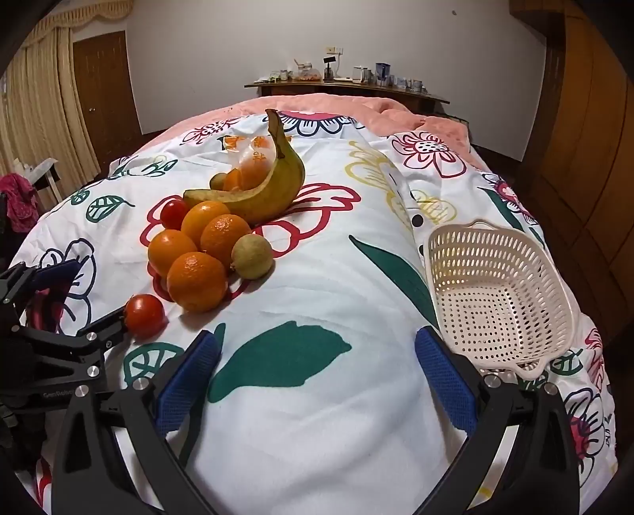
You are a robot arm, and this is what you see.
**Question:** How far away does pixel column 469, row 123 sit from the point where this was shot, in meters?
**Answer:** approx. 2.128 meters

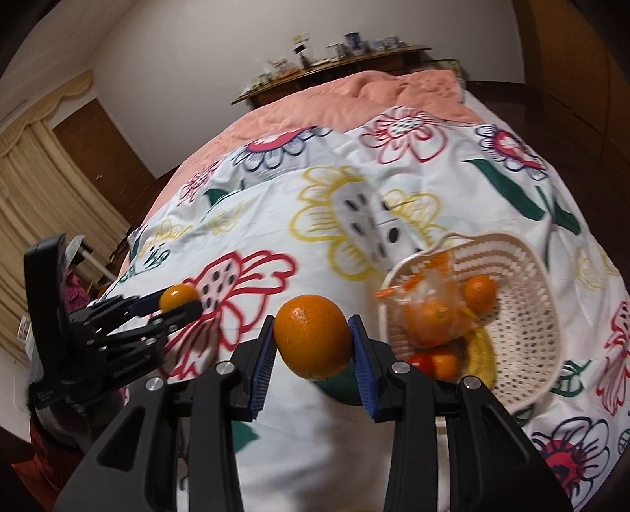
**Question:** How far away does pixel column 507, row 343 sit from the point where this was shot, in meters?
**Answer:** approx. 0.181 meters

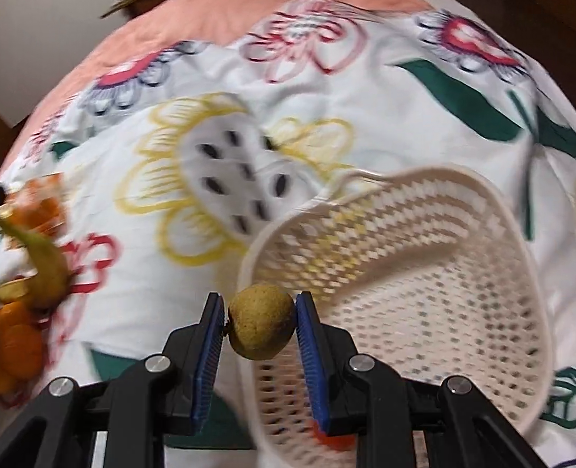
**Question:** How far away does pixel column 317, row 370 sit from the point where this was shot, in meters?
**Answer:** approx. 0.083 meters

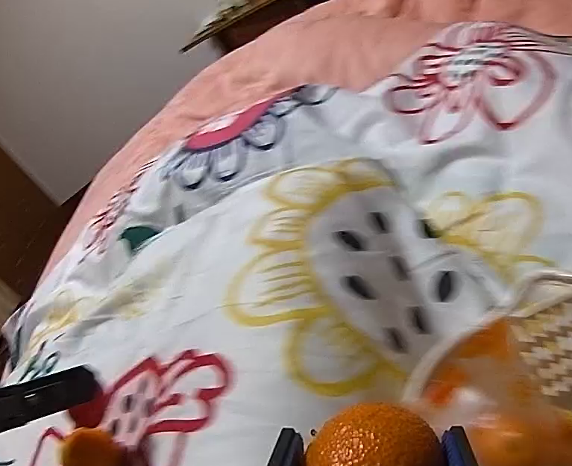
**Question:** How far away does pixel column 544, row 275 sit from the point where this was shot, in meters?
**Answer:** approx. 0.190 meters

